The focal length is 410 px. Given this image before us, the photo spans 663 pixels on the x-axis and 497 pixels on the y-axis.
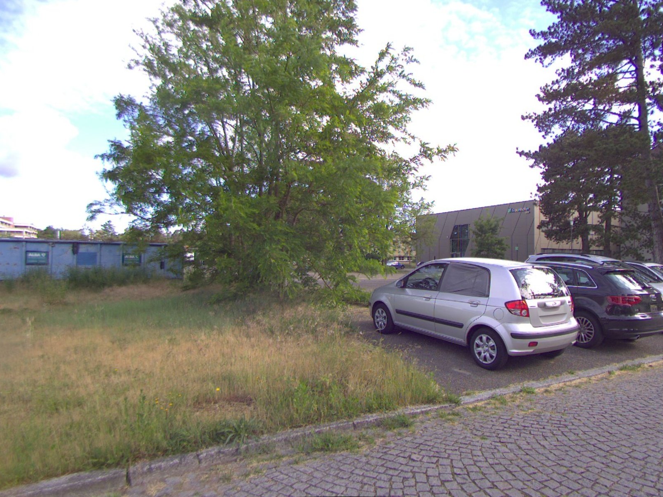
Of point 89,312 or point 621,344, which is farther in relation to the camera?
point 89,312

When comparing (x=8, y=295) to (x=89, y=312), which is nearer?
(x=89, y=312)

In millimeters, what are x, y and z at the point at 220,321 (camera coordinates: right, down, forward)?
(-2129, 1360, 7951)

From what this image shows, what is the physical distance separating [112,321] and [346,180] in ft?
17.1

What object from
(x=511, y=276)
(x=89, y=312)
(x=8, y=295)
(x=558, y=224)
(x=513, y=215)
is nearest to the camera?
(x=511, y=276)

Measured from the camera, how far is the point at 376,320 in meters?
7.83

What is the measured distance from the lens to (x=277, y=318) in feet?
26.4

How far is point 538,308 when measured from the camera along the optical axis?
18.0 feet

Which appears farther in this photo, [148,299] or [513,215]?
[513,215]

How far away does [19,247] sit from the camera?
14761 millimetres

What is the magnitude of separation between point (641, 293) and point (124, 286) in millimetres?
13188

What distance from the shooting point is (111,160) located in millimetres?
12267

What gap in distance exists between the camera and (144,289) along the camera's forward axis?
11.8 metres

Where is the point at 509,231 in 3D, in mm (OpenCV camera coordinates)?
(27879, -2567, 62682)

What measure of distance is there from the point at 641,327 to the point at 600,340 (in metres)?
0.82

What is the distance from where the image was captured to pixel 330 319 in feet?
24.2

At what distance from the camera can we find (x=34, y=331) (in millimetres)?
7502

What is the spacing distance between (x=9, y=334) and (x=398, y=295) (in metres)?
6.73

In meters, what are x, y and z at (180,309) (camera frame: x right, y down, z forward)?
(-3.29, 1.28, 9.07)

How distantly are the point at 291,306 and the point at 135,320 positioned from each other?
3.09 metres

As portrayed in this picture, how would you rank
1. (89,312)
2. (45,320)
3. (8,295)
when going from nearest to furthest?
1. (45,320)
2. (89,312)
3. (8,295)

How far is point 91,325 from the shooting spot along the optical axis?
25.4 feet

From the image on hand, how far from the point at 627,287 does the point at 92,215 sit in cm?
1365
